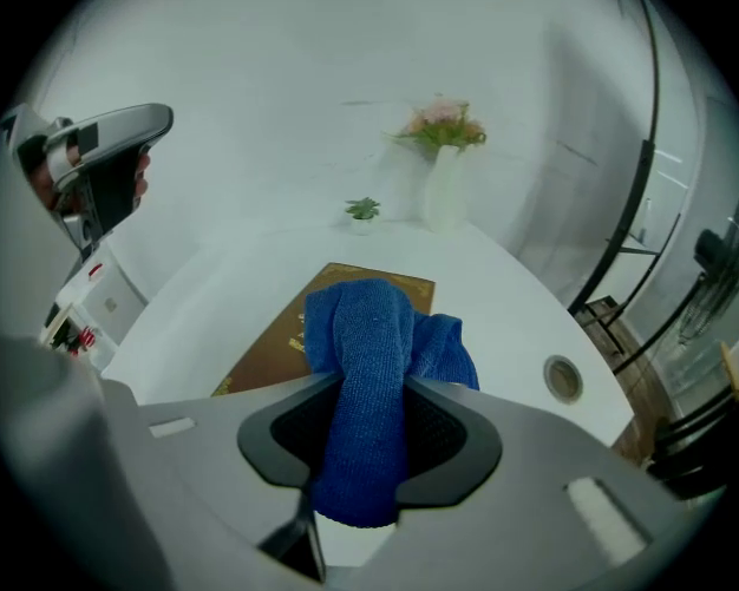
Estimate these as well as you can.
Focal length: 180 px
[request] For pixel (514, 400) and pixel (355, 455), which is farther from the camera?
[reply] Pixel (514, 400)
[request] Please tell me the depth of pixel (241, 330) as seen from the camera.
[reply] 22.5cm
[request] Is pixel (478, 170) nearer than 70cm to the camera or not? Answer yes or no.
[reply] Yes
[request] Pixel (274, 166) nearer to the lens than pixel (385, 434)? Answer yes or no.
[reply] No
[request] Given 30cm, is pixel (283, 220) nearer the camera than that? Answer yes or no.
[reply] No
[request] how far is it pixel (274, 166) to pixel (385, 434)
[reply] 55.3cm
